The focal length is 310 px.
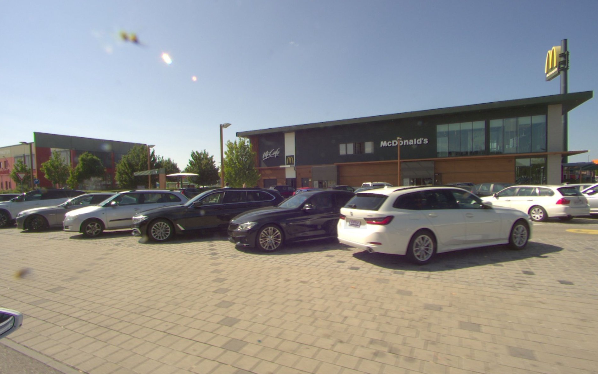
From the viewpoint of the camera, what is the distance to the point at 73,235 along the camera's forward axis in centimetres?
1062

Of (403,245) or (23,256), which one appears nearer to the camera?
(403,245)

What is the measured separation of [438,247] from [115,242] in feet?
28.2

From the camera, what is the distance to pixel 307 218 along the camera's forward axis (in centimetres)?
759

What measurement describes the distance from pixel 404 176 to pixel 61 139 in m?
65.6

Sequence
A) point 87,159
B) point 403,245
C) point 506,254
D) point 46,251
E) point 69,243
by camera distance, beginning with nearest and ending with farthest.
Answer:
1. point 403,245
2. point 506,254
3. point 46,251
4. point 69,243
5. point 87,159

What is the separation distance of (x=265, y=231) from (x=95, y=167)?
64054 mm

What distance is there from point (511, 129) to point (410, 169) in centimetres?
1073

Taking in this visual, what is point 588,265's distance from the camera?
5662mm

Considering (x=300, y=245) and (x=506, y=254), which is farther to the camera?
(x=300, y=245)

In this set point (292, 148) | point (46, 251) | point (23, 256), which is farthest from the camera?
point (292, 148)

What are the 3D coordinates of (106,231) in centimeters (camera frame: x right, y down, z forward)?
(-715, 159, 1151)

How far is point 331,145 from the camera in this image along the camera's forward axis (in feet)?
138

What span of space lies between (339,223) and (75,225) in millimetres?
8712

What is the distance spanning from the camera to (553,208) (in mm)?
11748

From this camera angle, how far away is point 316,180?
42.1m

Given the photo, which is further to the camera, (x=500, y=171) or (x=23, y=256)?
(x=500, y=171)

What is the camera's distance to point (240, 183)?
23.5 m

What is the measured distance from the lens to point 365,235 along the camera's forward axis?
19.3 feet

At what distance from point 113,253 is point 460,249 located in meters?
7.87

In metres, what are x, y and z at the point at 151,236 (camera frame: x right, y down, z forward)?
(-4.22, 1.37, 8.85)

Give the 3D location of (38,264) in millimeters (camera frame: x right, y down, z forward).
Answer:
(-5503, 1572, 6536)

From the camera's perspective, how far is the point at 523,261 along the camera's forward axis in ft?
19.9
